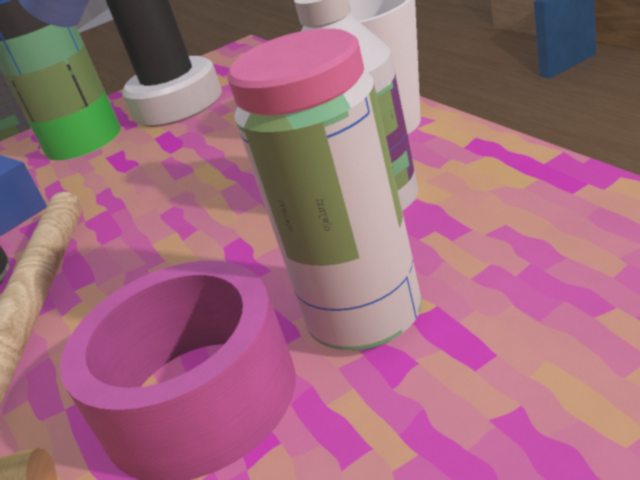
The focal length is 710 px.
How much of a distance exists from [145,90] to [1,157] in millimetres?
145

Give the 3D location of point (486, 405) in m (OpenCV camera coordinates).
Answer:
(0.072, 0.071, 0.307)

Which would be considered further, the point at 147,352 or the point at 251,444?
the point at 147,352

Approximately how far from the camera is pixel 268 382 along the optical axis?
319mm

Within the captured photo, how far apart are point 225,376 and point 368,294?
0.077 metres

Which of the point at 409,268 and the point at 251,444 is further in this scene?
the point at 409,268

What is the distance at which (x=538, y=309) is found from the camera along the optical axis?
0.348 m

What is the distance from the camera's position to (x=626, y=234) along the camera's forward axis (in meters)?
0.377

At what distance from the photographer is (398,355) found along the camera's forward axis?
1.134ft

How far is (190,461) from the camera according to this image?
30.8 cm

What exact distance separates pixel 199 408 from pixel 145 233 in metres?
0.239

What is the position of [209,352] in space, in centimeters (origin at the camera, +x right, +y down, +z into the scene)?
(-5.9, 6.0, 38.3)

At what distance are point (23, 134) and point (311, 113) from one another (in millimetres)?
570

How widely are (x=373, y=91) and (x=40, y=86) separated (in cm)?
42.8

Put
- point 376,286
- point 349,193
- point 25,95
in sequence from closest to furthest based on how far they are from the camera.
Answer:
1. point 349,193
2. point 376,286
3. point 25,95

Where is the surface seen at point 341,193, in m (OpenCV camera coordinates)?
(0.009, -0.020, 0.299)

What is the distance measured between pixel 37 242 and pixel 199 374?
9.47 inches

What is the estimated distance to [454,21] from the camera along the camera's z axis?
3.085m

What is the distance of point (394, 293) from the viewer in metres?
0.336

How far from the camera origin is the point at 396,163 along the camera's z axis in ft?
1.425

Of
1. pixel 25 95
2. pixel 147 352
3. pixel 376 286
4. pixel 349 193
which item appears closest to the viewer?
pixel 349 193

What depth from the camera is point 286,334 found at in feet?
1.245

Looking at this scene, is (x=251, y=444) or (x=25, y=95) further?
(x=25, y=95)
